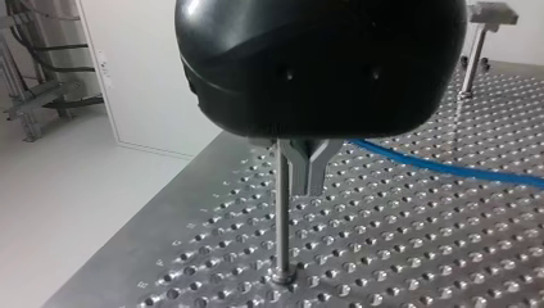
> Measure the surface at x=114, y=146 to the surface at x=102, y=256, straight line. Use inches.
Approx. 63.9 inches.
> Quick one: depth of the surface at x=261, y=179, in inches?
Approx. 14.0 inches.
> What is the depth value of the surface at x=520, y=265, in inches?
Approx. 10.5 inches.
